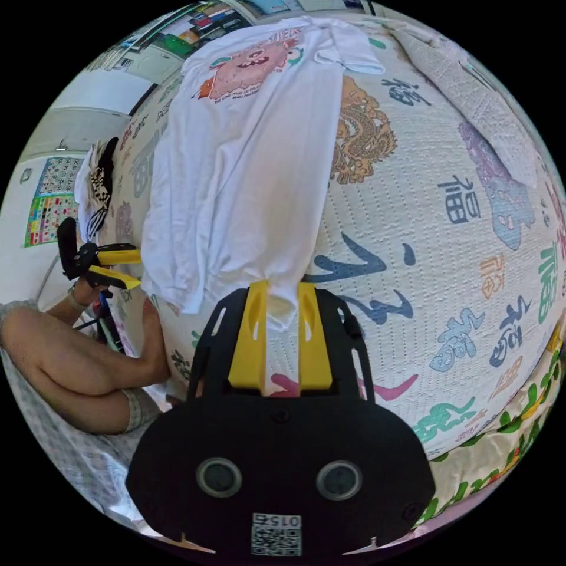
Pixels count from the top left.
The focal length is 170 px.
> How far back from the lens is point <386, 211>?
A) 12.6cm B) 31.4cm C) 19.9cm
A
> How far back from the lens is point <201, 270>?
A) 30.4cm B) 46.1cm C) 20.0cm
C
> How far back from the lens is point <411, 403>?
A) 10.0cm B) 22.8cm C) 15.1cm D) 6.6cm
C
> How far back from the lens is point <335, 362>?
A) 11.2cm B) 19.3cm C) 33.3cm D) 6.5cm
D
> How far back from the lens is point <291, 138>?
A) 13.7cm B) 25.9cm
A
